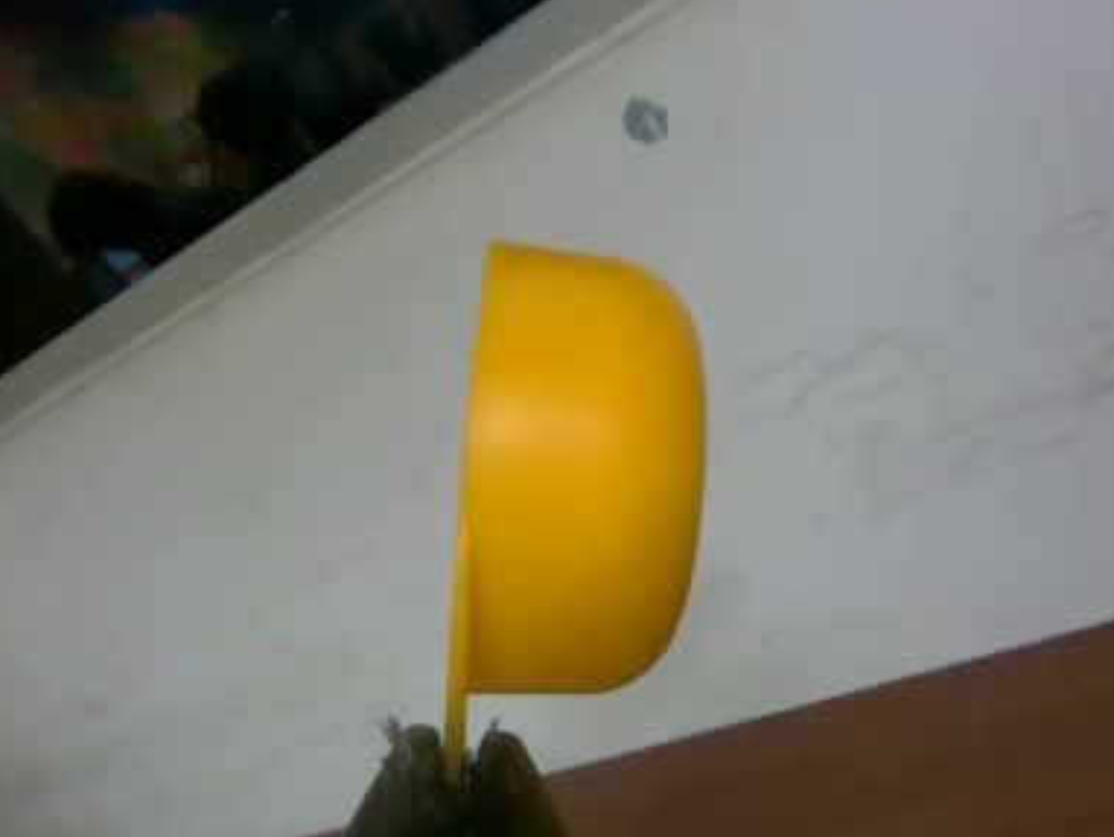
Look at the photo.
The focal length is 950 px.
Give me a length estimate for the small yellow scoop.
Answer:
5.0 centimetres
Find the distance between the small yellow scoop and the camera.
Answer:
9.9 centimetres
